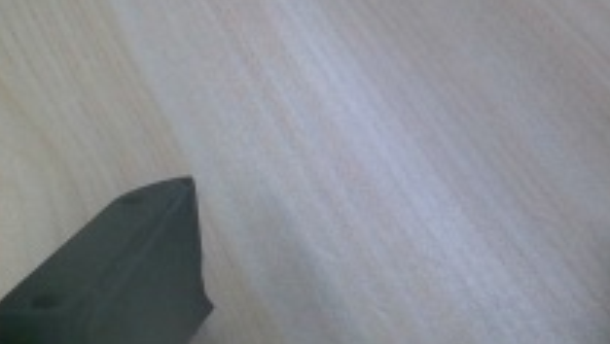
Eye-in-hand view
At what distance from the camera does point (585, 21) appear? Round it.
5 inches

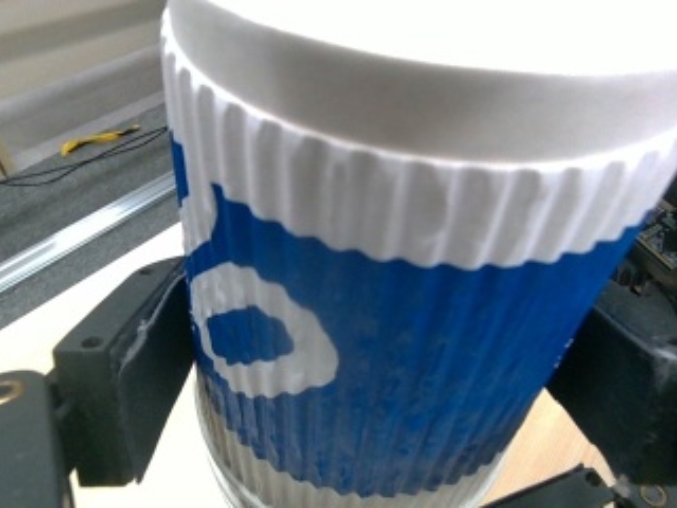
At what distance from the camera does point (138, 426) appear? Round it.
3 inches

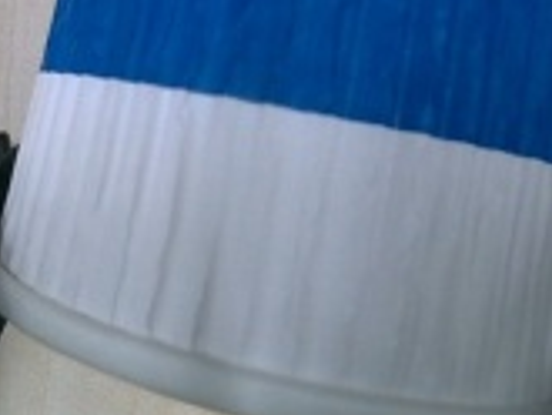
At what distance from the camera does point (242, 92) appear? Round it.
2 inches

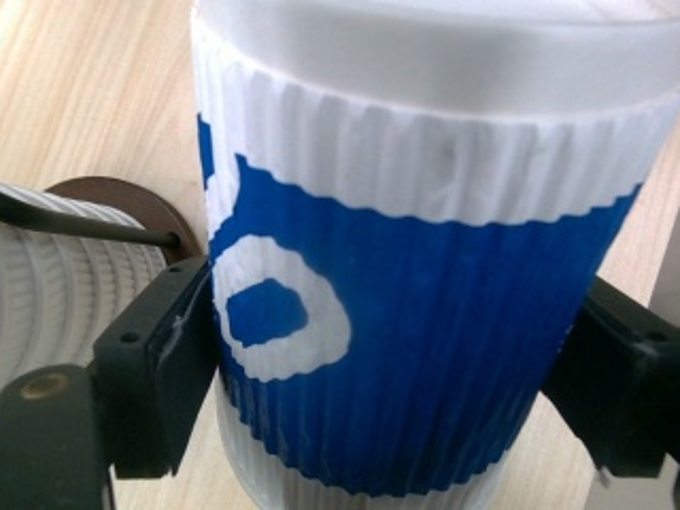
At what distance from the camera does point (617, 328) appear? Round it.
3 inches

